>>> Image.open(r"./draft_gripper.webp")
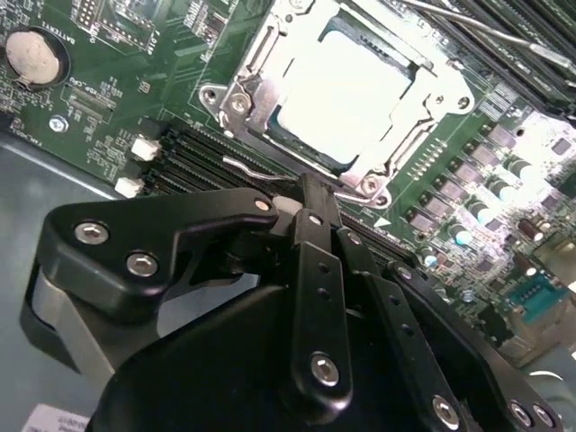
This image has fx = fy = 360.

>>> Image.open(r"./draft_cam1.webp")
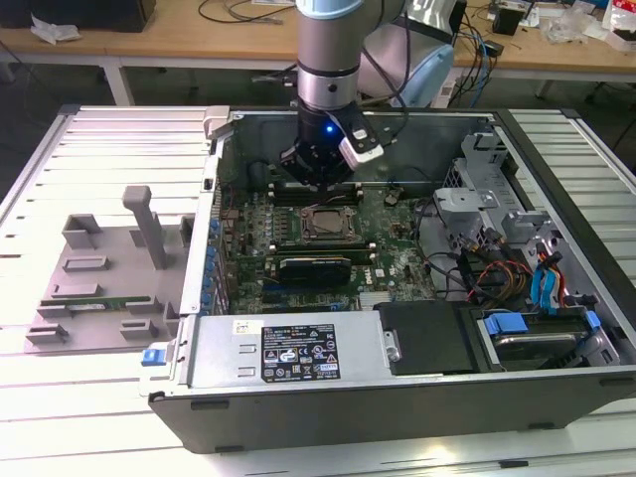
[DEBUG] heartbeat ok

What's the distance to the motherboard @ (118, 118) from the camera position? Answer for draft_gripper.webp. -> 0.161 m
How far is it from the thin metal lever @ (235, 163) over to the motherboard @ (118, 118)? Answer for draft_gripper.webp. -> 0.056 m
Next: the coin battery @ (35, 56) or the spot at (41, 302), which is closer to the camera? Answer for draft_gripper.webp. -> the spot at (41, 302)
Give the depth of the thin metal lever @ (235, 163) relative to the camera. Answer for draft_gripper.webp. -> 0.169 m
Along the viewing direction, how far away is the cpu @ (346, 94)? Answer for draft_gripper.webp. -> 0.148 m
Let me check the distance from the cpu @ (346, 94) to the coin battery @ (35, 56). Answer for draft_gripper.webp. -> 0.127 m
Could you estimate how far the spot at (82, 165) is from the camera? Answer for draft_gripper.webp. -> 0.171 m
